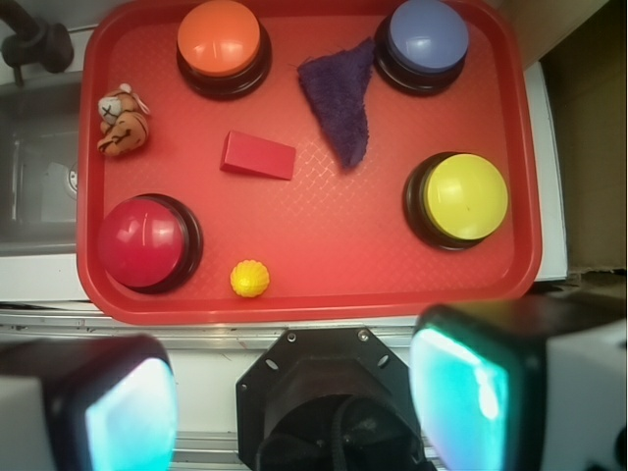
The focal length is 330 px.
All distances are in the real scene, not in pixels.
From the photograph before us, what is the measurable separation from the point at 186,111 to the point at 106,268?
155 millimetres

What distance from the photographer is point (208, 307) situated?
0.274m

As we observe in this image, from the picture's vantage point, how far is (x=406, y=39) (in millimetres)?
255

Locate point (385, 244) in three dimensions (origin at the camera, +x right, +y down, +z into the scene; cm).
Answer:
(7.6, 0.4, 28.5)

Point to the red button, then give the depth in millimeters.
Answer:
[145, 242], 252 millimeters

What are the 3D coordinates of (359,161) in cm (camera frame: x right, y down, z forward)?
(5.2, -6.7, 27.6)

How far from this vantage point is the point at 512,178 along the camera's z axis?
11.32 inches

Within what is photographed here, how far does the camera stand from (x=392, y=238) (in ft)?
0.934

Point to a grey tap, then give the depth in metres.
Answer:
[34,42], 0.257 metres

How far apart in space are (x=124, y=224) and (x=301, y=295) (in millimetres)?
157

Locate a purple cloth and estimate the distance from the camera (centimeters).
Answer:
(340, 107), 26.5 centimeters

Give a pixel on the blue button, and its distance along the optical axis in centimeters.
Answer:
(427,40), 25.4 centimeters

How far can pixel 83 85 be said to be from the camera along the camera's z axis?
0.283 meters

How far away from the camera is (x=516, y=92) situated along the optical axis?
27.9 cm

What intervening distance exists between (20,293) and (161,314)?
0.504ft

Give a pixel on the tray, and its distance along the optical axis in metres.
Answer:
[314,293], 0.283 metres

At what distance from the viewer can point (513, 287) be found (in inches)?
10.91

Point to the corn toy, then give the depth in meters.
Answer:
[250,278], 0.260 meters

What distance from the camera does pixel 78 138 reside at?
0.914 ft

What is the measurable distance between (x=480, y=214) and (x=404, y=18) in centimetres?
17.2
